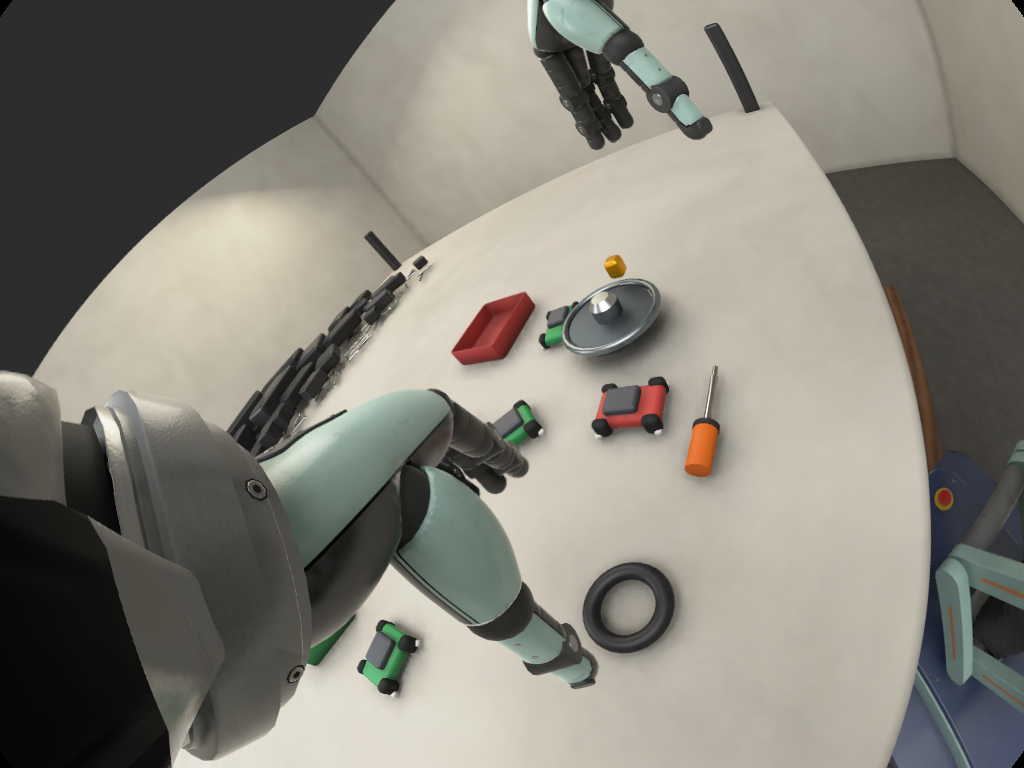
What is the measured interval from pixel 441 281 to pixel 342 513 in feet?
3.920

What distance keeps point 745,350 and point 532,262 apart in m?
0.571

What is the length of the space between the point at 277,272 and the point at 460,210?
5.225 ft

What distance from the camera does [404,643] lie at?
29.3 cm

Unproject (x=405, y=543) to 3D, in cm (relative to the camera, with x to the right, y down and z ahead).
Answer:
(-2.5, 3.8, 8.2)

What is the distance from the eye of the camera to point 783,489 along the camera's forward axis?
21.7 cm

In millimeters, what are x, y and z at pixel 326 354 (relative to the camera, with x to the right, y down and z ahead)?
(-648, -103, 1217)

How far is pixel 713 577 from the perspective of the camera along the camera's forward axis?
0.692ft

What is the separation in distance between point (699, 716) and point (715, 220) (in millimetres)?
607

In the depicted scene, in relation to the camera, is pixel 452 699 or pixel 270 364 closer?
pixel 452 699

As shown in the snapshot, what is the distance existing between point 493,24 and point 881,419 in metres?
2.648

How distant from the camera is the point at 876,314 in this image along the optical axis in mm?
233

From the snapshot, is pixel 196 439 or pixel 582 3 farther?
pixel 582 3

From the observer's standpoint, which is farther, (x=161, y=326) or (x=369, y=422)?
(x=161, y=326)

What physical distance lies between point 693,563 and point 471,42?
9.111ft

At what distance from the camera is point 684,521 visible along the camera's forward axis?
0.833 feet

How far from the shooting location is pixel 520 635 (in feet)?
0.318

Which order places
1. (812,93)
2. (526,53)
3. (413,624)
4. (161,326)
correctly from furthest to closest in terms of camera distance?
(161,326)
(526,53)
(812,93)
(413,624)

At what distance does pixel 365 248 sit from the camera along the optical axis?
302.7cm

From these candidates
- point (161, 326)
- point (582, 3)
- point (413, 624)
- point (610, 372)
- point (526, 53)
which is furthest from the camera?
point (161, 326)

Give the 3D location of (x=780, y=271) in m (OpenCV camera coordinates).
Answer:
(0.308, -0.129, 0.347)

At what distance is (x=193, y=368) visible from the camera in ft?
6.540

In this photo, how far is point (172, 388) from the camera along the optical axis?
1.871m
